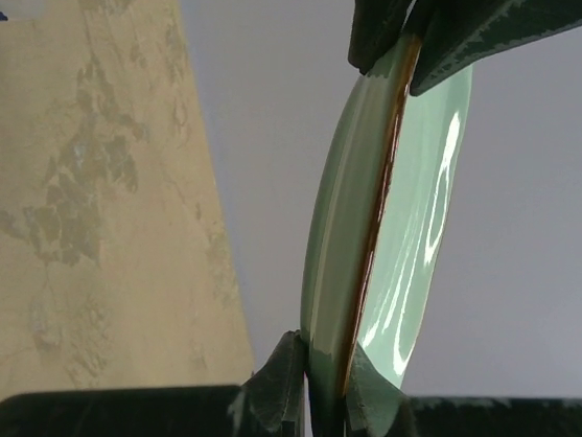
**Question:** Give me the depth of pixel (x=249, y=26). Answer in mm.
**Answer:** 552 mm

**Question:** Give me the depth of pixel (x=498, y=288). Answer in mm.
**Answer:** 691 mm

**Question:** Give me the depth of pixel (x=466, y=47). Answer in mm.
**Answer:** 85 mm

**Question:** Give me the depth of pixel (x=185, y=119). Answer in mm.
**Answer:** 566 mm

